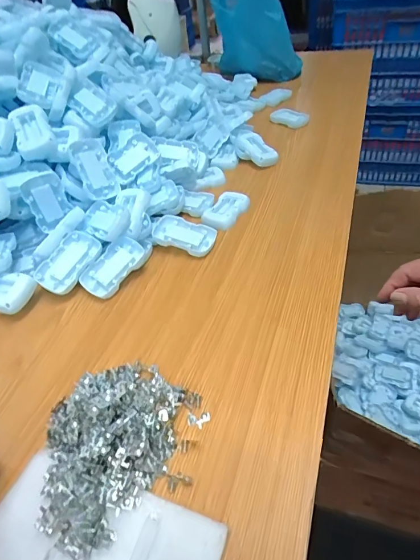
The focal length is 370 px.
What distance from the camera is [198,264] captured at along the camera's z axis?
0.53 meters

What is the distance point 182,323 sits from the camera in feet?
1.50

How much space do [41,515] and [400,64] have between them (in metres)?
1.74

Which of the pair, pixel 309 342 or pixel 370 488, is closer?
pixel 309 342

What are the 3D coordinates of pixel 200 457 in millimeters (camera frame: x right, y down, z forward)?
(-7, 156, 332)

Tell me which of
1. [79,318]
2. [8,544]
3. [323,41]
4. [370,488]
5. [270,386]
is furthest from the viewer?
[323,41]

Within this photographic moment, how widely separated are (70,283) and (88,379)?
0.16 meters

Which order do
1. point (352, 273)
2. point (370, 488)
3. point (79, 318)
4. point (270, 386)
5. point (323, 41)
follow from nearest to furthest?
point (270, 386), point (79, 318), point (370, 488), point (352, 273), point (323, 41)

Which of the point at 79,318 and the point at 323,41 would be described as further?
the point at 323,41

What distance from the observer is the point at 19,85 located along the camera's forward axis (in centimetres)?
56.9

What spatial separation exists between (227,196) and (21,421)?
1.389 feet

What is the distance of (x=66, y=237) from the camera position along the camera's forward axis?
0.52 m

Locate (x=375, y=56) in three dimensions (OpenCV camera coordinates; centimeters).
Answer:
(61.8, -83.5, 130.8)

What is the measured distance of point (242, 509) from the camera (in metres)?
0.30

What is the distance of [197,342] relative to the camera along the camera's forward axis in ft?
1.43

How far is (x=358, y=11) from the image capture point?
119.3 cm

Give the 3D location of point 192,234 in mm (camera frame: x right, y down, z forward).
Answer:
(-24, -68, 547)

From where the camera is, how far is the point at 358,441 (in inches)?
23.04

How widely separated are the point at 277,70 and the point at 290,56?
11.0 centimetres

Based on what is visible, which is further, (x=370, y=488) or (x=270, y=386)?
(x=370, y=488)

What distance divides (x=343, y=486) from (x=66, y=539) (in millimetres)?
638

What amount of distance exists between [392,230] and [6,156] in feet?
3.14

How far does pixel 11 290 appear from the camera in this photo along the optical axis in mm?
479
